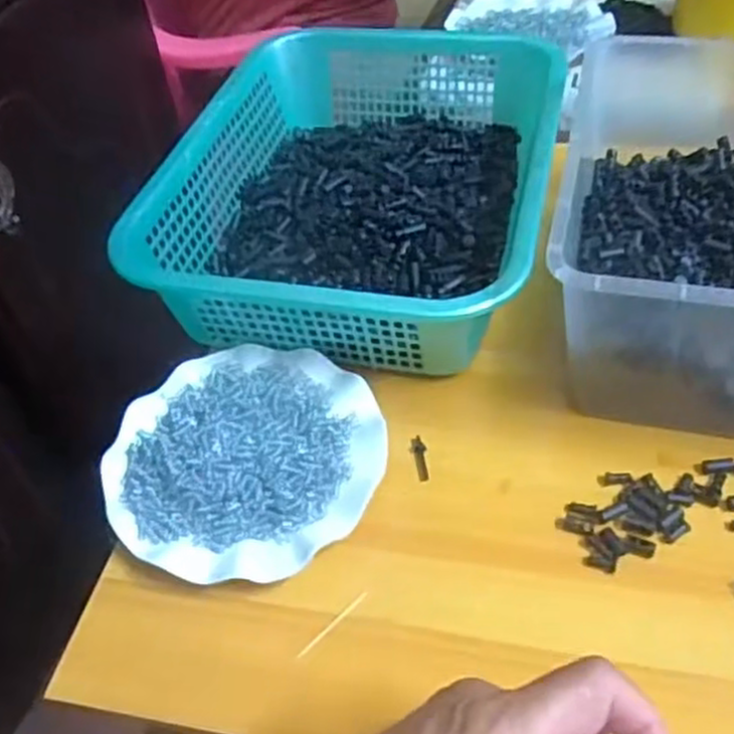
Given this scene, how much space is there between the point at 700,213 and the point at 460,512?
0.29 m

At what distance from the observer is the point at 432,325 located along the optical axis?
1.670 feet

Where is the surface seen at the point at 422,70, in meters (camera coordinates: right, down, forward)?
(0.064, -0.341, 0.878)

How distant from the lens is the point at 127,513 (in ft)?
1.58

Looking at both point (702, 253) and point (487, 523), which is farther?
point (702, 253)

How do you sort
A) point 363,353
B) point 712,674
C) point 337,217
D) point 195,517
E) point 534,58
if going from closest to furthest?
point 712,674
point 195,517
point 363,353
point 337,217
point 534,58

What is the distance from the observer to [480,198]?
2.015 ft

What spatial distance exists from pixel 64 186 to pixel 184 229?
220mm

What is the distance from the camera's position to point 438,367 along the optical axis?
1.777 feet

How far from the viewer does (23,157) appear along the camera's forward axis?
2.298 ft

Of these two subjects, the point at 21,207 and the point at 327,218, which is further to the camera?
the point at 21,207

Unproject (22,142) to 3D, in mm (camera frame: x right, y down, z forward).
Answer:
(-315, -206, 697)

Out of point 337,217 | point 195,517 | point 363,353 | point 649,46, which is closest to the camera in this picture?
point 195,517

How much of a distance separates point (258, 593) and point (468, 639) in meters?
0.13

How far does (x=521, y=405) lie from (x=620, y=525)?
11.2 centimetres

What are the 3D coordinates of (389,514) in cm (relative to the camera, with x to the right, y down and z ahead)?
(1.4, 9.4, 48.7)

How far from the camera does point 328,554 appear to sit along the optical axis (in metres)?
0.47

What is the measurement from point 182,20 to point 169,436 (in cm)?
77.1

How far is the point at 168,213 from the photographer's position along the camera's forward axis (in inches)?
23.63

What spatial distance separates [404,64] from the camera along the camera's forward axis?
904 millimetres

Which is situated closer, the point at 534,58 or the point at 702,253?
the point at 702,253

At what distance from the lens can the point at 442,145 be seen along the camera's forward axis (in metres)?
0.73

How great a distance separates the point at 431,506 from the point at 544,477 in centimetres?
7.6
